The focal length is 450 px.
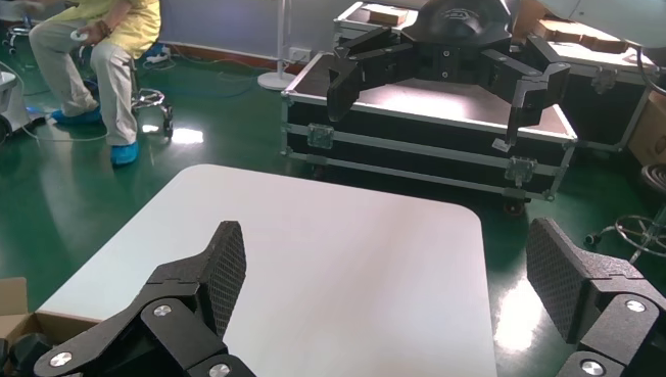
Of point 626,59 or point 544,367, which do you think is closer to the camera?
point 544,367

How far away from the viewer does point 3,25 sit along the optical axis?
3.852 meters

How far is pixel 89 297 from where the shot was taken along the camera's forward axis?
1.947 ft

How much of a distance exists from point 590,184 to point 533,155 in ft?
2.924

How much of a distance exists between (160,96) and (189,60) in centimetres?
112.8

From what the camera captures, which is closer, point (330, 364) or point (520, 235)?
point (330, 364)

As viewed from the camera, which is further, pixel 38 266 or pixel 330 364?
pixel 38 266

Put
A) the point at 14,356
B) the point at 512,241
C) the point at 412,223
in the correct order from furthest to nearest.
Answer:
the point at 512,241, the point at 412,223, the point at 14,356

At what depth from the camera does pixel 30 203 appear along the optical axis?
78.06 inches

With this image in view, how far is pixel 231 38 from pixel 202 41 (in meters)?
0.248

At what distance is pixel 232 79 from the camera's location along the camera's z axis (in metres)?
3.397

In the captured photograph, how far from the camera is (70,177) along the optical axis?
85.51 inches

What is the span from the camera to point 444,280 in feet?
2.180

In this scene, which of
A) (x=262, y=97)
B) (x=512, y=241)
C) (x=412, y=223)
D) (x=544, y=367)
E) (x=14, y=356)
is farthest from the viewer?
(x=262, y=97)

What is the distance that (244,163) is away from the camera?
236.2cm

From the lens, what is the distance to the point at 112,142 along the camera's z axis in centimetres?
225.3

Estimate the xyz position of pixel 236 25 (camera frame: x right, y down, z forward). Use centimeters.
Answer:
(-73.0, -124.2, 348.9)

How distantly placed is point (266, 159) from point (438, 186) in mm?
915

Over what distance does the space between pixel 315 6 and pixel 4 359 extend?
125.29 inches

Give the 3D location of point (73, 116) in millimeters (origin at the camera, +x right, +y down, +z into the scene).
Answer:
(-1470, -402, 2608)

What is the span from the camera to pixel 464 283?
0.661 meters

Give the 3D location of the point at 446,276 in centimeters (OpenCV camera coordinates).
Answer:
(17.7, 13.6, 67.4)

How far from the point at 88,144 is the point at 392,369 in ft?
7.901
